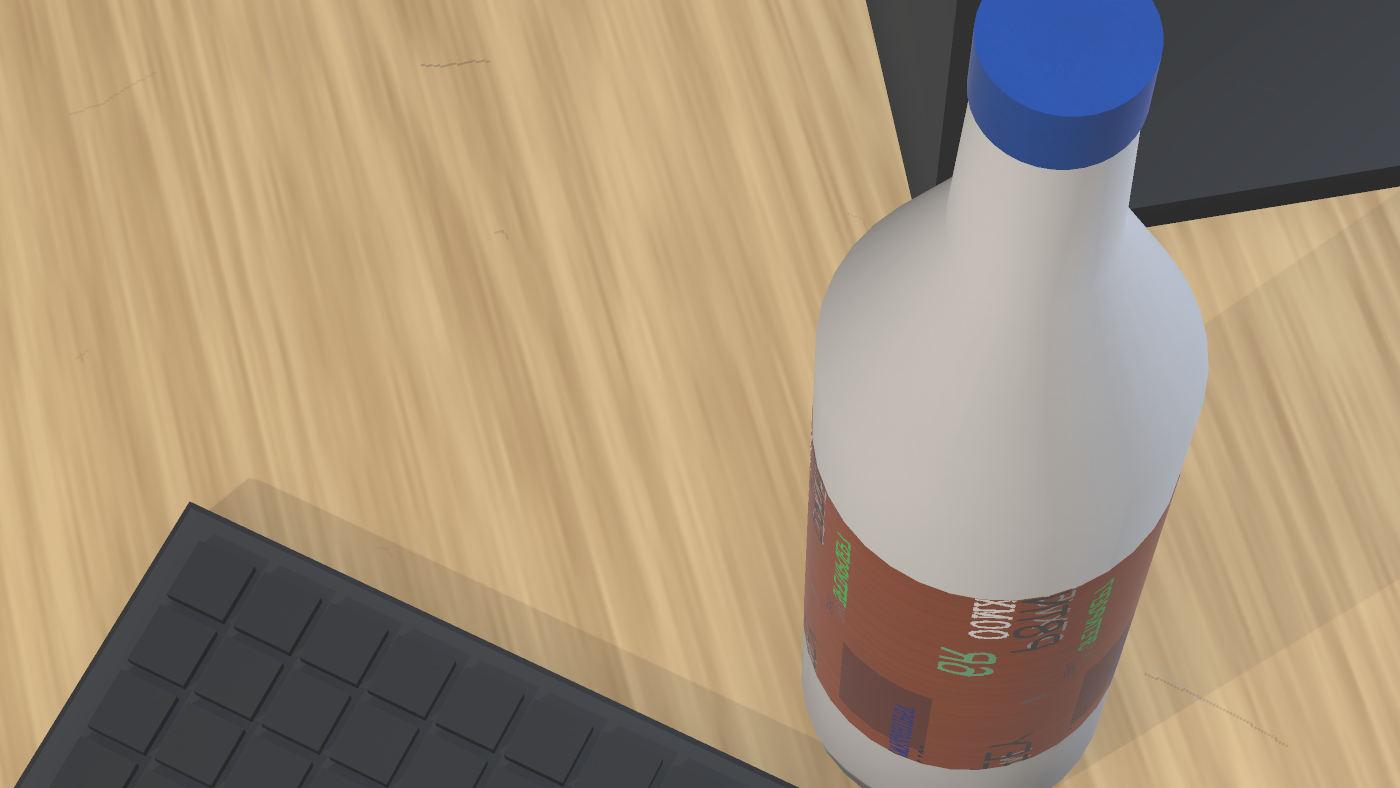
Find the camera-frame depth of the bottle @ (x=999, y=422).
21.2 in.
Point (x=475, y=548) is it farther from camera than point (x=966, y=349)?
Yes.
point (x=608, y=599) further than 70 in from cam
No.
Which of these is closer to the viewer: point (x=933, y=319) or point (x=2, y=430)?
Point (x=933, y=319).
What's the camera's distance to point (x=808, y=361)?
30.7 in.
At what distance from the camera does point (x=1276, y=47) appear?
31.6 in.
